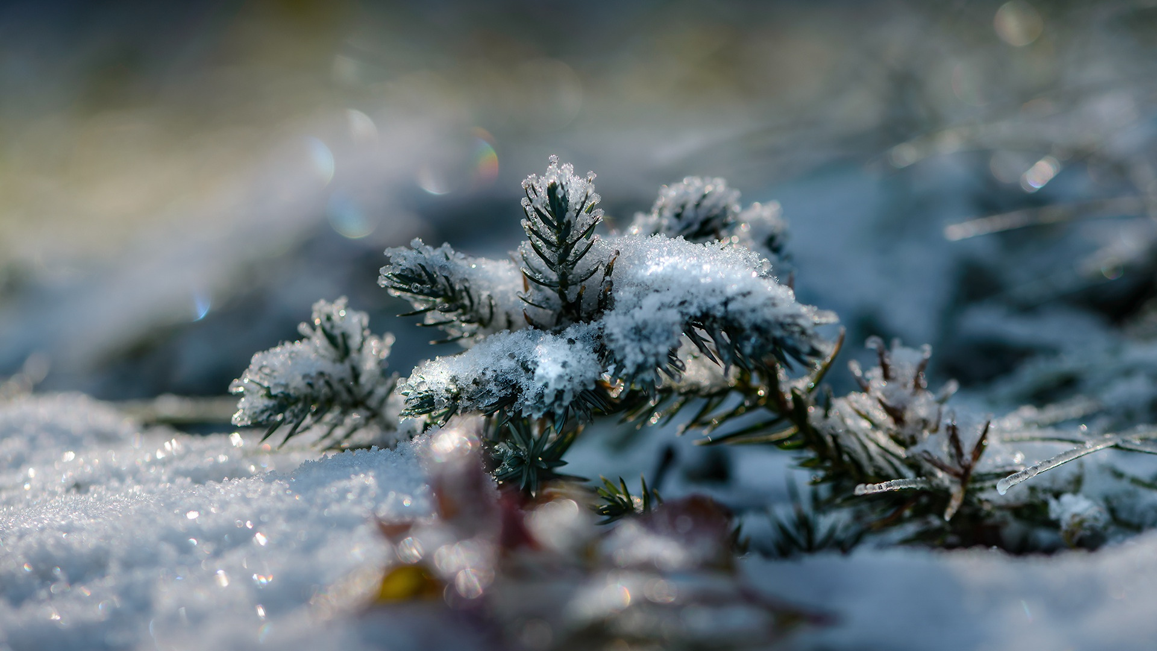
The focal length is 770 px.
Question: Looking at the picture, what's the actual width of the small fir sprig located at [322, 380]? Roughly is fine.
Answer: Roughly 4 cm.

